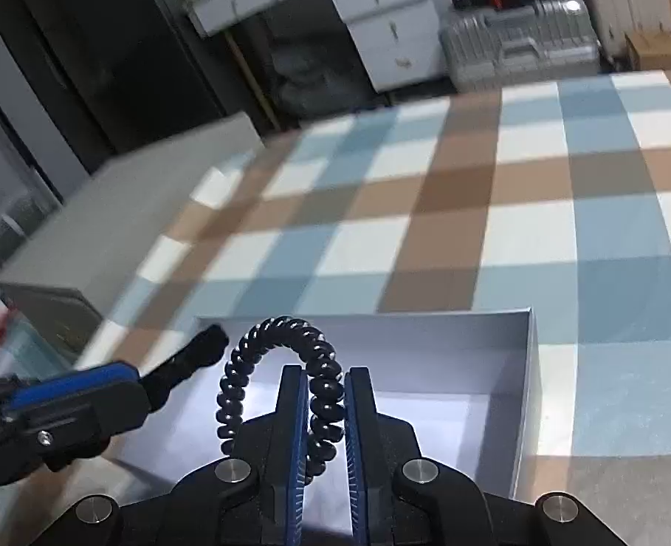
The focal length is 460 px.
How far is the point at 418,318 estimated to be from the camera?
18.8 centimetres

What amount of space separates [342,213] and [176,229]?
0.728 feet

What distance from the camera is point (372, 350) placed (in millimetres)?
214

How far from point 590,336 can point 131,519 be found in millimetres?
222

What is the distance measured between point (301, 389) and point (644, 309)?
19.9 cm

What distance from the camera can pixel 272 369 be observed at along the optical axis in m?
0.256

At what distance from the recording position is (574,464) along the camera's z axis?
16.7 cm

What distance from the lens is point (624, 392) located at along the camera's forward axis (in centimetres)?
17.9

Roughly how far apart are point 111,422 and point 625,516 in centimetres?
20.1

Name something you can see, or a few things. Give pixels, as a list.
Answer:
- black spiral hair tie (325, 391)

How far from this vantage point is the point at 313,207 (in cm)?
43.0

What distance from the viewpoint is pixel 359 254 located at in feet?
1.130

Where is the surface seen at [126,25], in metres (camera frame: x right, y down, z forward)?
(-0.946, -1.121, 1.687)

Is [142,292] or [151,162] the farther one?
[151,162]

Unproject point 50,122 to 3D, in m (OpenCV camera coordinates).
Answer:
(-1.818, -0.955, 2.378)

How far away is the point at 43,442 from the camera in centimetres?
11.5

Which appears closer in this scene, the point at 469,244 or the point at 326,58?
the point at 469,244

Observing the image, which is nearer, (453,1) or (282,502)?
(282,502)
